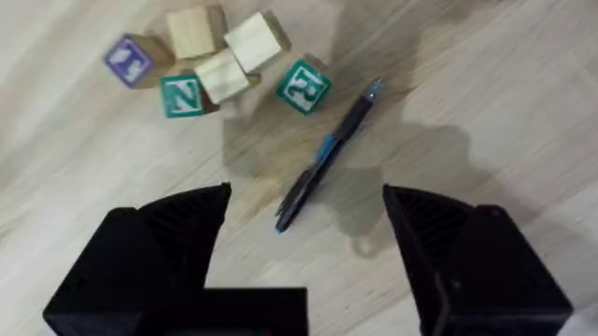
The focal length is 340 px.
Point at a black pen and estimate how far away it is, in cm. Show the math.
Location: (334, 140)
Endpoints: (275, 227), (379, 78)
Apparent span = √((379 − 275)² + (227 − 78)²) = 182 px
Physical span ≈ 14.2 cm
Depth = focal length × physical span ÷ apparent span = 340 × 14.2 ÷ 182 = 26.5 cm
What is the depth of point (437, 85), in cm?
24.8
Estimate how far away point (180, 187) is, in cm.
29.4
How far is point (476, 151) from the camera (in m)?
0.256
